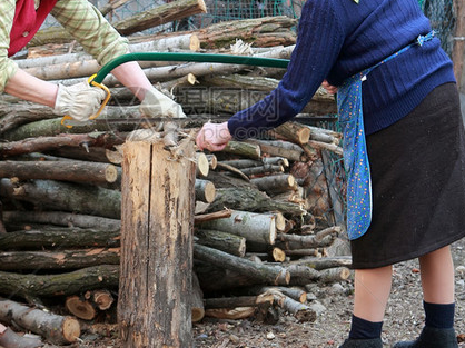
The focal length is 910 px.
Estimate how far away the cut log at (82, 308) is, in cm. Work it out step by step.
Endpoints: (65, 300), (96, 315)
True span ≈ 16.3 cm
Apparent span = √((96 − 65)² + (315 − 300)²) = 34 px
Depth = focal length × true span ÷ apparent span = 910 × 16.3 ÷ 34 = 436.3 cm
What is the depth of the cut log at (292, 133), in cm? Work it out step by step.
Endpoints: (274, 128), (309, 140)
True span ≈ 17.4 cm
Apparent span = √((309 − 274)² + (140 − 128)²) = 37 px
Depth = focal length × true span ÷ apparent span = 910 × 17.4 ÷ 37 = 427.9 cm
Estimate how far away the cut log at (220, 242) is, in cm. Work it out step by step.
Endpoints: (194, 232), (246, 248)
True span ≈ 25.4 cm
Apparent span = √((246 − 194)² + (248 − 232)²) = 54 px
Depth = focal length × true span ÷ apparent span = 910 × 25.4 ÷ 54 = 428.0 cm
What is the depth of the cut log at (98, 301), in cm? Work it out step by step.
Endpoints: (84, 297), (114, 297)
True span ≈ 13.7 cm
Apparent span = 114 − 84 = 30 px
Depth = focal length × true span ÷ apparent span = 910 × 13.7 ÷ 30 = 415.6 cm
